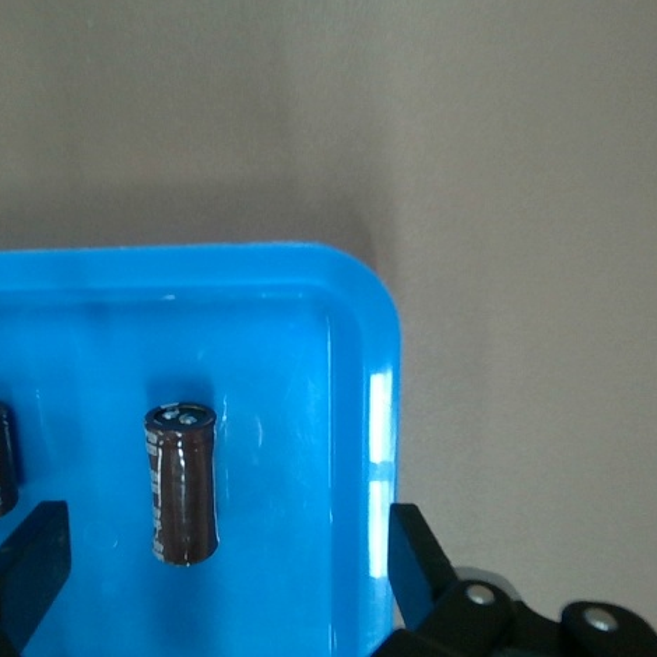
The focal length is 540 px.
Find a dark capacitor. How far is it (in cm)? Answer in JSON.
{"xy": [182, 482], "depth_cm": 20.8}
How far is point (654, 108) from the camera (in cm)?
19.8
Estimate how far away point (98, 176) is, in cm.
21.7
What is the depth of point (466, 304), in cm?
22.0
